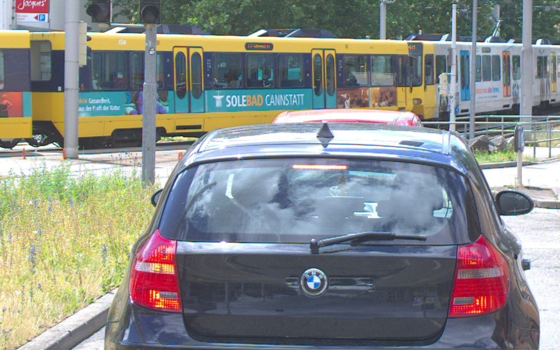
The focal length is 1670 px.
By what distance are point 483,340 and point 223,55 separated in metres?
46.5

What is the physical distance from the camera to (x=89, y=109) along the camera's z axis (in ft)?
138

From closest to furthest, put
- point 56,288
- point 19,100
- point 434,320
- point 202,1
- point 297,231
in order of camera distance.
point 434,320 → point 297,231 → point 56,288 → point 19,100 → point 202,1

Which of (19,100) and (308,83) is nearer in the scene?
(19,100)

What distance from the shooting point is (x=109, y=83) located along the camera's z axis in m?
48.0

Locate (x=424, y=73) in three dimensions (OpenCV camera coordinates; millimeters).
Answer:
(5334, -3732, 61682)

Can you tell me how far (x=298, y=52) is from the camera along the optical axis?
2175 inches

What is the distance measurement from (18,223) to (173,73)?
3458 cm

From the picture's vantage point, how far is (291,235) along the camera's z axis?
6662mm

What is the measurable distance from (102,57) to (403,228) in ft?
119

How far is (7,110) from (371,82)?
1776 cm

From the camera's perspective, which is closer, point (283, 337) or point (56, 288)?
point (283, 337)

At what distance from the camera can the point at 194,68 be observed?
51.0 meters

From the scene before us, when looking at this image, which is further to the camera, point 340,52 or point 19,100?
point 340,52

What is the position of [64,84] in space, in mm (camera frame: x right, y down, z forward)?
(-6222, -2587, 48090)

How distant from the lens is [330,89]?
56793 millimetres

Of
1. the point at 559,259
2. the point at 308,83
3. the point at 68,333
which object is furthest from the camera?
the point at 308,83

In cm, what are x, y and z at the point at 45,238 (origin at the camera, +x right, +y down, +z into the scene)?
(-192, 51, 1362)

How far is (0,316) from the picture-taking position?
9.56 m

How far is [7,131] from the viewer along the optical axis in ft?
151

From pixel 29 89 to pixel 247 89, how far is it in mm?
9052

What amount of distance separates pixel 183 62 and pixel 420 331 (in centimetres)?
4493

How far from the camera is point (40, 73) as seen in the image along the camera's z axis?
1829 inches
